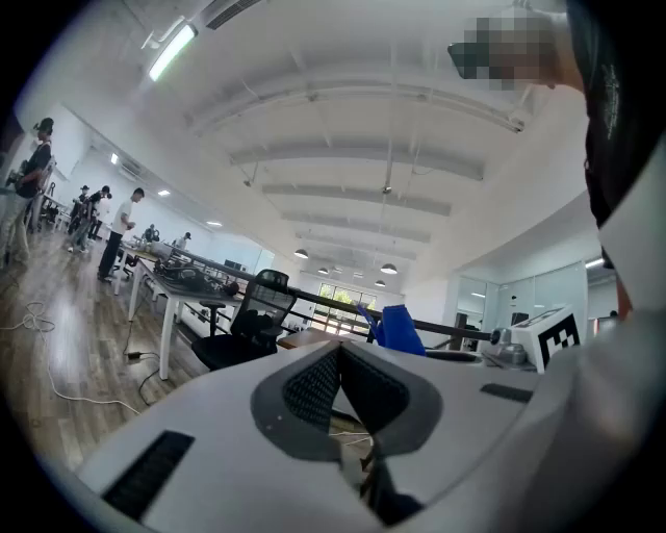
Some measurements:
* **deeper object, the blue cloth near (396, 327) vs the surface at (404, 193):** the surface at (404, 193)
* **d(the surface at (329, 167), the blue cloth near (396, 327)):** 3.77 meters
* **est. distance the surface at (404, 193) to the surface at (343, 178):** 1.45 meters
